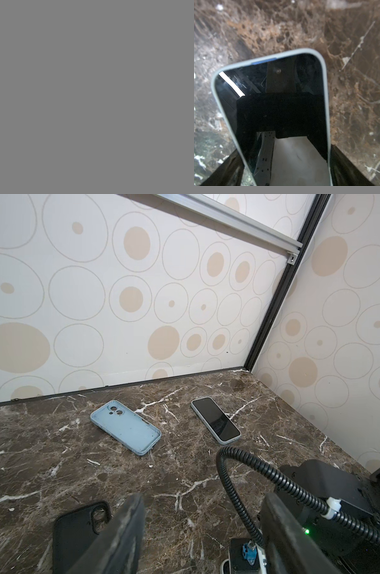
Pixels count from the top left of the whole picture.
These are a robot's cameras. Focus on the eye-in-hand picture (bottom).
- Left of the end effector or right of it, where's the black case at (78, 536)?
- left
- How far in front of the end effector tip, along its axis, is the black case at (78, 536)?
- 11.8 centimetres
